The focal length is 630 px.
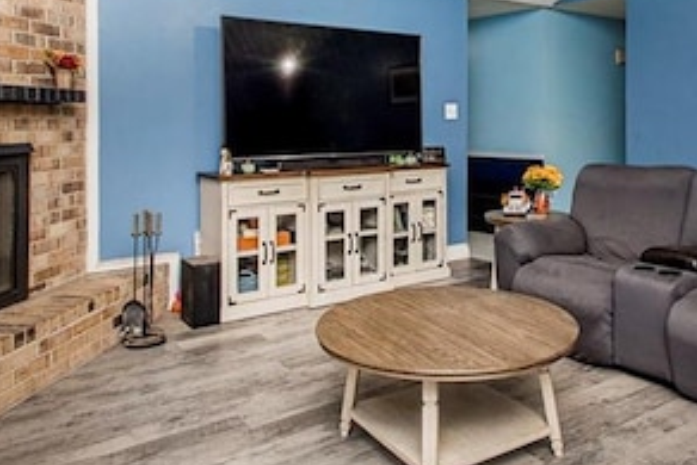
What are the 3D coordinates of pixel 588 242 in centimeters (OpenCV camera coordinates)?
(137, 4, 348)

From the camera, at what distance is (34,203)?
3437 millimetres

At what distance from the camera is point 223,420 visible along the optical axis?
267 centimetres

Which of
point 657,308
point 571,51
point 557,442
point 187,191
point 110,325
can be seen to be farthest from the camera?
point 571,51

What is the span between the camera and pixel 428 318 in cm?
247

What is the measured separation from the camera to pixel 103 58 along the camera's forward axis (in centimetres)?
382

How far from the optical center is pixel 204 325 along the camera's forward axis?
151 inches

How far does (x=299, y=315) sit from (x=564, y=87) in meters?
3.52

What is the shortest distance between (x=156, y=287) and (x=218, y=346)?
0.76 meters

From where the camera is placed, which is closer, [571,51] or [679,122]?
[679,122]

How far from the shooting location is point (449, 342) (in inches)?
87.2

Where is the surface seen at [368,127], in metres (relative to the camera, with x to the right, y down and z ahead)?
(0.17, -0.79, 4.52)

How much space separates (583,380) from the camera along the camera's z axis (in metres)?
2.88

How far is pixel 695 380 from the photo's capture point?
2.57 metres

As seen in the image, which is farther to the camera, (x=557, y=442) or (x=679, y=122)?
(x=679, y=122)

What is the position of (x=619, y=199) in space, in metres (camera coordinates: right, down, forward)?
(1.53, -0.20, 3.39)

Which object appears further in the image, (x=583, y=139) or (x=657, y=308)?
(x=583, y=139)

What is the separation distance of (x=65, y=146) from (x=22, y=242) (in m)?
0.63

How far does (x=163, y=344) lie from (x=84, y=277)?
2.17 ft

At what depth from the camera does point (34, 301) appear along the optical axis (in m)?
3.37

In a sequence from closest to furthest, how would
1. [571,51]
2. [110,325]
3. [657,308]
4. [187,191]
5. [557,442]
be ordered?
[557,442] < [657,308] < [110,325] < [187,191] < [571,51]

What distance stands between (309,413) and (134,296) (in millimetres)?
1561

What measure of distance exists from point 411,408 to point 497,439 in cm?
37
